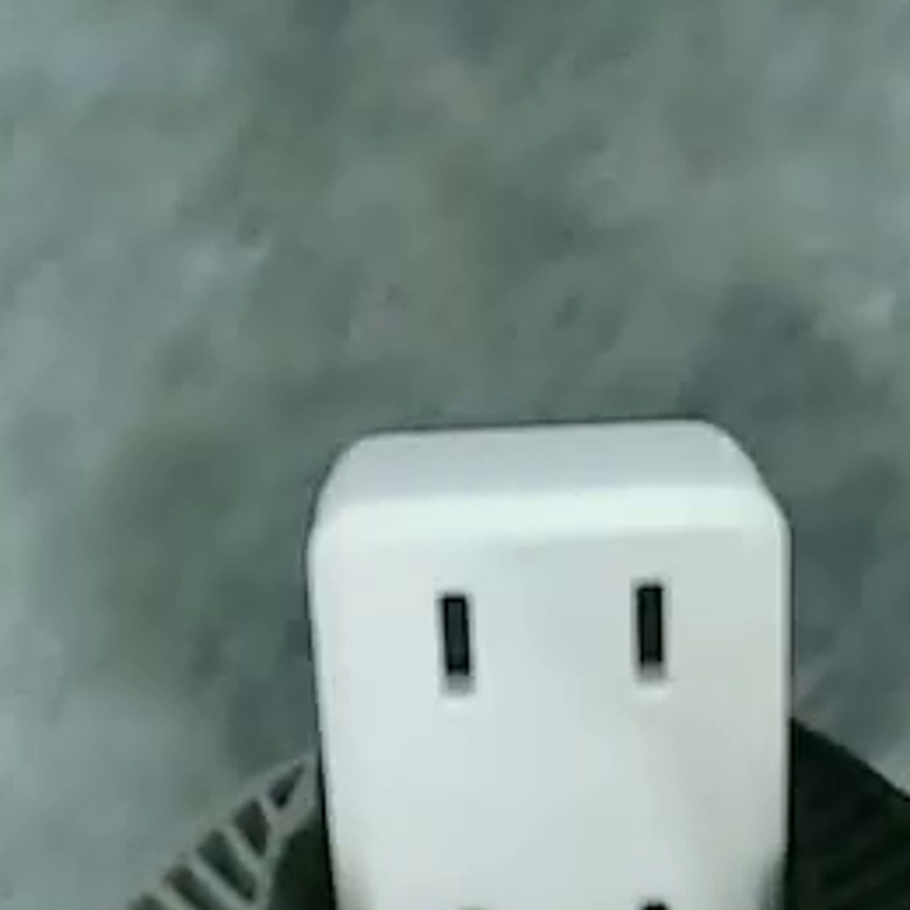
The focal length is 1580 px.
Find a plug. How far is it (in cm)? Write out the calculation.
Pixel: (547, 603)
Edges: (330, 815), (785, 815)
Apparent span = 785 - 330 = 455 px
Physical span ≈ 2.8 cm
Distance = focal length × physical span / apparent span = 1580 × 2.8 / 455 = 9.7 cm
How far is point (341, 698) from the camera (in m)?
0.09
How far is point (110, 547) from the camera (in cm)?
11.5
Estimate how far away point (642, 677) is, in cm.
9.5
